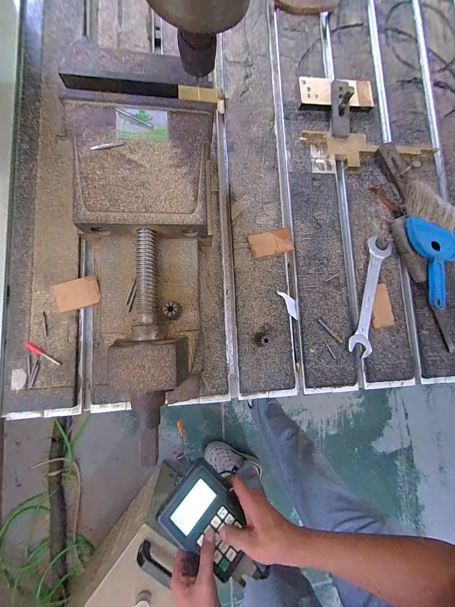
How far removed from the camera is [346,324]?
0.34 m

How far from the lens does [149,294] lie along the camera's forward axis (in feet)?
0.72

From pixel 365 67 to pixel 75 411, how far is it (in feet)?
2.43

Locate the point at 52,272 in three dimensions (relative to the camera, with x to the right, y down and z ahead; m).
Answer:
(-0.237, -0.042, 0.292)

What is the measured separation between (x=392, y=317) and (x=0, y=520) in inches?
61.92

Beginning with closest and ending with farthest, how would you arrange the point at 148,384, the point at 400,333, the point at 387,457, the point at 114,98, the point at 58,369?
the point at 148,384, the point at 114,98, the point at 58,369, the point at 400,333, the point at 387,457

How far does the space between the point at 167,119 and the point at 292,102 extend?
0.896ft

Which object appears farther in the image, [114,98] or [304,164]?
[304,164]

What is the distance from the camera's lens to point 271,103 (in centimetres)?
36.6

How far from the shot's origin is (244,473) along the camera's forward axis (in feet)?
2.77

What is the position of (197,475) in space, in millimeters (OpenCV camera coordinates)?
(-51, 295, 371)

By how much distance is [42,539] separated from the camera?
900 mm

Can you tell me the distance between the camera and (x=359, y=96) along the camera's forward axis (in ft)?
1.22

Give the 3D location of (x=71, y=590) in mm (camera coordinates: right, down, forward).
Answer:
(-623, 1148, 863)

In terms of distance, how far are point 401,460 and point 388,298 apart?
1.28m

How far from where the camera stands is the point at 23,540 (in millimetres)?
900

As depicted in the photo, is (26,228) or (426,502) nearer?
(26,228)

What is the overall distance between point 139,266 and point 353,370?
332 mm

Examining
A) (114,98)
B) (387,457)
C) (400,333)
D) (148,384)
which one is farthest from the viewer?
(387,457)

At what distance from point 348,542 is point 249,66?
76.8 cm

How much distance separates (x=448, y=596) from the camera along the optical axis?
268mm

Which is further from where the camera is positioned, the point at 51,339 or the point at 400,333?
the point at 400,333

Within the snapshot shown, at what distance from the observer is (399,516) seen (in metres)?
1.06
